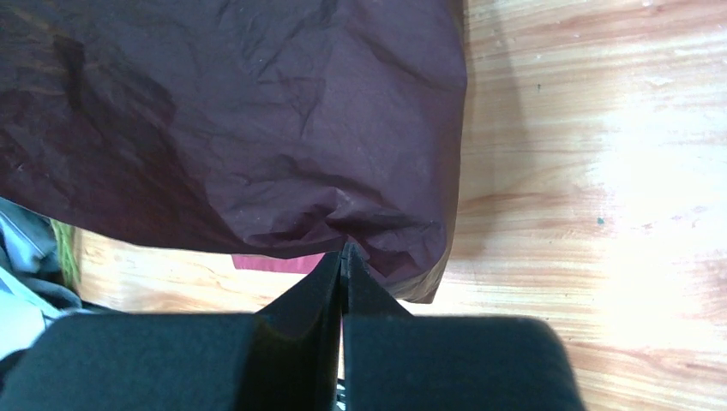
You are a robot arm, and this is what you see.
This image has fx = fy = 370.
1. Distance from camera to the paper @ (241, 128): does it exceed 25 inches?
No
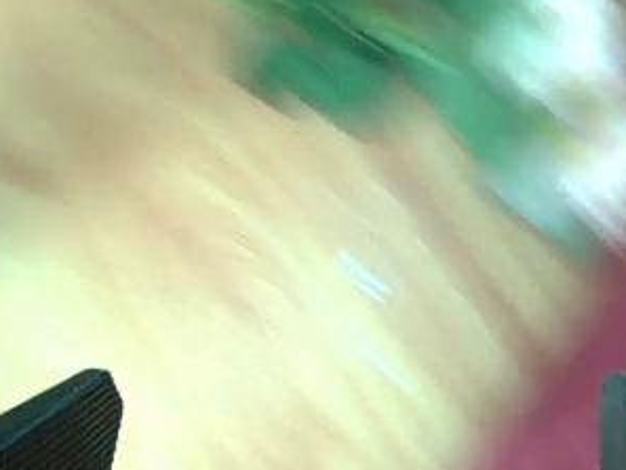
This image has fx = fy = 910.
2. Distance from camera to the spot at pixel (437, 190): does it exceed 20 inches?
No
